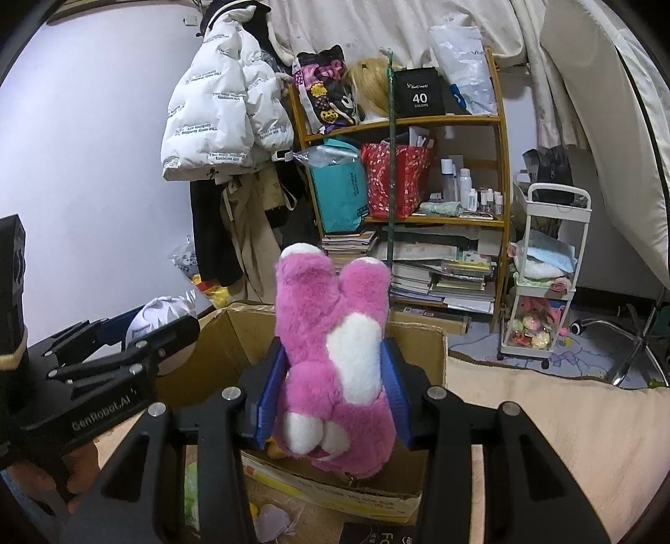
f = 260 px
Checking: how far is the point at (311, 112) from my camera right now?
75.5 cm
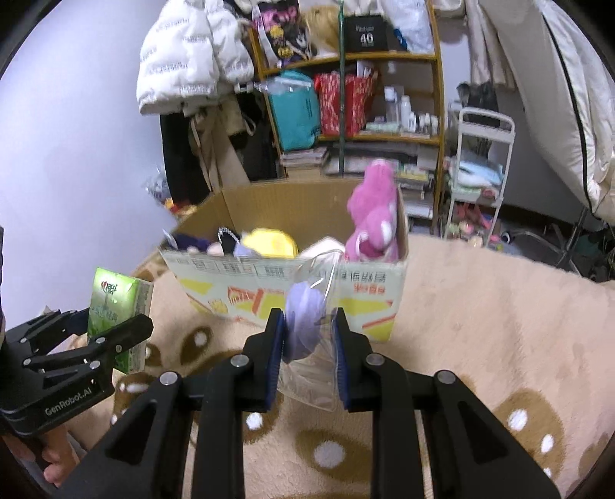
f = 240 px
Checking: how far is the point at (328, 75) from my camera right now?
67.9 cm
